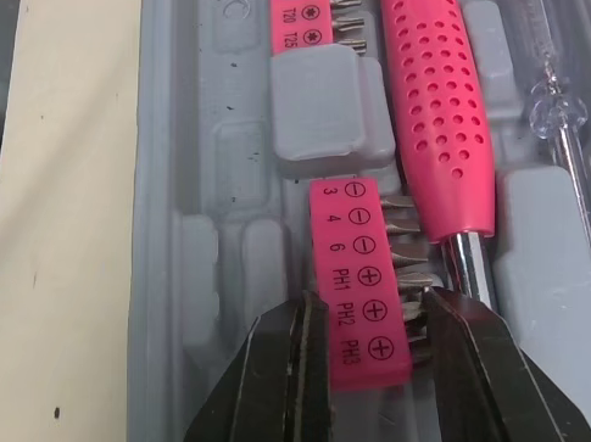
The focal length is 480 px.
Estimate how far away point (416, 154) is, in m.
0.112
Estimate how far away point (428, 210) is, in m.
0.109
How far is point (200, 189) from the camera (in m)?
0.120
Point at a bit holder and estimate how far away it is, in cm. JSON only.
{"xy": [357, 258], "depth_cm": 10.4}
